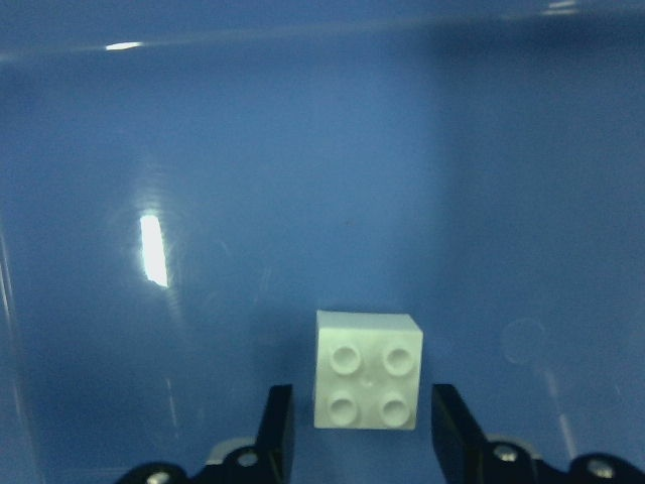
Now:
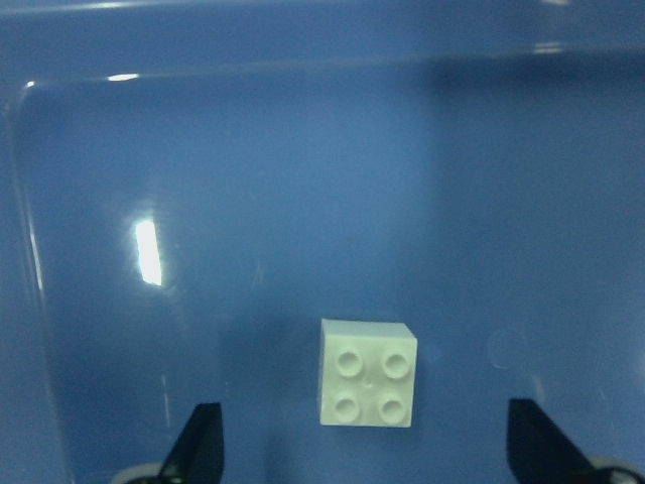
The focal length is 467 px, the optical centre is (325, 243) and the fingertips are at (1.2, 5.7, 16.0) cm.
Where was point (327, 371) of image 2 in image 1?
[321, 368]
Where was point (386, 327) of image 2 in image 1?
[388, 318]
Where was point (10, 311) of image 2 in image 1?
out of view
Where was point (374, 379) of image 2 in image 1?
[374, 377]
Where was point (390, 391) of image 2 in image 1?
[392, 390]
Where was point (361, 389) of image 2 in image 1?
[359, 388]
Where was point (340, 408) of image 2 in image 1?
[335, 410]
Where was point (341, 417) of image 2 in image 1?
[336, 420]
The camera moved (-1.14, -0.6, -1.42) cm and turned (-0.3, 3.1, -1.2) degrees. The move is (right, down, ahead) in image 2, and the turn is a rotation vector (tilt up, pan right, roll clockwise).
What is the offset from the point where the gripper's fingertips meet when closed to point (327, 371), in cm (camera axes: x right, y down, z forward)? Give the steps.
Match in image 1: (321, 368)
Lens distortion: small
Without the rotation = (321, 368) rotated by (0.3, -3.1, 1.2) degrees = (293, 365)
Shift in x = 293 - 327 = -34 px
Pixels from centre = 293 - 325 = -32 px
Depth = (focal length · move right - pixels from centre · move ahead) / shift = (467 · (-1.14) - (-32) · (-1.42)) / (-34) = (-532.38 - 45.44) / (-34) = -577.82 / (-34) = 17.0 cm
Right of the camera = (x - centre x) · depth / focal length = (327 - 325) · 17.0 / 467 = 0.1 cm
Down from the camera = (y - centre y) · depth / focal length = (371 - 243) · 17.0 / 467 = 4.7 cm
Offset = (right, down, depth) - fingertips = (0.1, 4.7, 17.0) - (1.2, 5.7, 16.0) = (-1.1, -1.0, 1.0) cm
If I closed now, would that point be between the fingertips? maybe
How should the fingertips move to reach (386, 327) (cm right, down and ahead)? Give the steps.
Match in image 1: (388, 318)
Lens distortion: small
Without the rotation = (388, 318) rotated by (0.3, -3.1, 1.2) degrees = (361, 316)
Shift in x = 361 - 386 = -25 px
Pixels from centre = 361 - 325 = 36 px
Depth = (focal length · move right - pixels from centre · move ahead) / shift = (467 · (-1.14) - 36 · (-1.42)) / (-25) = (-532.38 - (-51.12)) / (-25) = -481.26 / (-25) = 19.3 cm
Right of the camera = (x - centre x) · depth / focal length = (386 - 325) · 19.3 / 467 = 2.5 cm
Down from the camera = (y - centre y) · depth / focal length = (327 - 243) · 19.3 / 467 = 3.5 cm
Offset = (right, down, depth) - fingertips = (2.5, 3.5, 19.3) - (1.2, 5.7, 16.0) = (1.3, -2.2, 3.3) cm
If I closed now, would that point be between the fingertips? no
